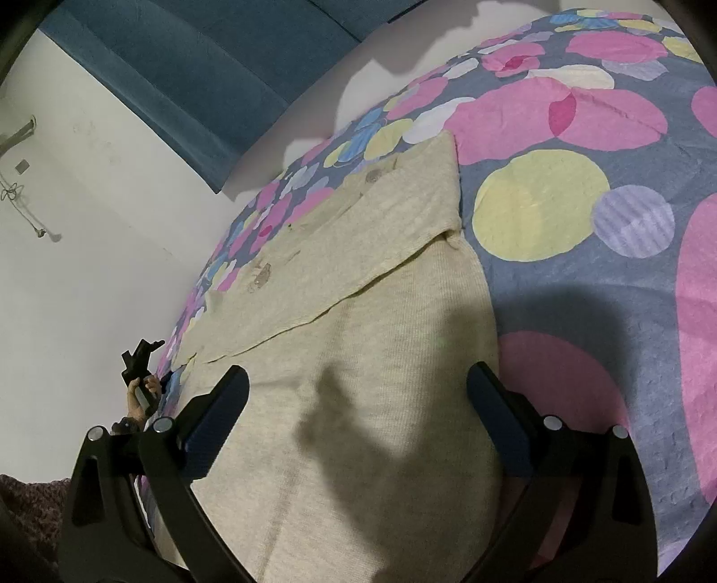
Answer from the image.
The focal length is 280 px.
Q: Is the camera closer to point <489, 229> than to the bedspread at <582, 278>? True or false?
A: False.
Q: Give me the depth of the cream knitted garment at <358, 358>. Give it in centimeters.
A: 15.8 cm from the camera.
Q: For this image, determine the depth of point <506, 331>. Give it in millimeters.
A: The camera is 109 mm from point <506, 331>.
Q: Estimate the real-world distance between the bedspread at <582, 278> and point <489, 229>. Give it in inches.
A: Just about 2.8 in.
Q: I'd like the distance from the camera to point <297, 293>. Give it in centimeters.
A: Around 27.6 cm.
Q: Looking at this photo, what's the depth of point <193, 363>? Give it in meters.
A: The depth is 0.446 m.
